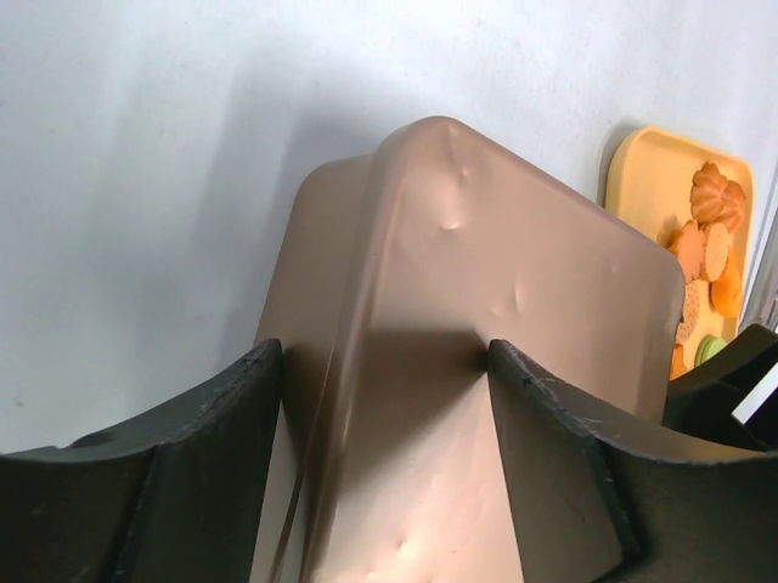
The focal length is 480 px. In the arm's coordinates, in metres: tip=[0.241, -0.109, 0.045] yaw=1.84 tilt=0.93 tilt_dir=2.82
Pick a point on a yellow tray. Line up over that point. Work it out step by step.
Yellow tray: at (654, 163)
Spot straight below the gripper: (387, 351)
Error right in the picture ≈ 0.246 m
Error up in the picture ≈ 0.077 m
Picture right, in the arm's axes = (cos(yaw), sin(yaw)) = (cos(1.84), sin(1.84)) = (-0.266, 0.964)
Picture up, in the arm's axes = (-sin(yaw), cos(yaw)) = (-0.964, -0.266)
Move = error right × picture right + error up × picture up = 0.246 × (-0.266, 0.964) + 0.077 × (-0.964, -0.266) = (-0.140, 0.217) m
New position = tip + move = (0.241, -0.109) + (-0.140, 0.217) = (0.101, 0.108) m
Length of the move = √((-0.140)² + 0.217²) = 0.258 m
Lined up already (within 0.02 m)? 0.258 ≥ 0.02, so no
